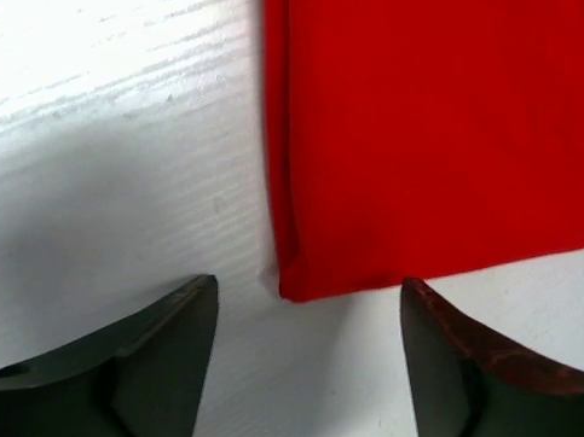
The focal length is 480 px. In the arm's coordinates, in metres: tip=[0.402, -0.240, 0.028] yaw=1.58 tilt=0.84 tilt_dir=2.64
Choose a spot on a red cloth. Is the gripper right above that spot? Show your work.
Red cloth: pixel (484, 103)
Going straight down, the gripper lands at: (293, 280)
Offset right in the picture ~ 0.083 m
Offset up in the picture ~ 0.060 m
Picture right, in the arm's axes = (cos(yaw), sin(yaw)) = (cos(1.58), sin(1.58)) = (-0.009, 1.000)
Picture up, in the arm's axes = (-sin(yaw), cos(yaw)) = (-1.000, -0.009)
Move = offset right * picture right + offset up * picture up = 0.083 * (-0.009, 1.000) + 0.060 * (-1.000, -0.009) = (-0.061, 0.082) m
Target = tip + move = (0.402, -0.240) + (-0.061, 0.082) = (0.341, -0.158) m
Length of the move = sqrt((-0.061)**2 + 0.082**2) = 0.102 m
Lined up (within 0.02 m)? 0.102 >= 0.02, so no
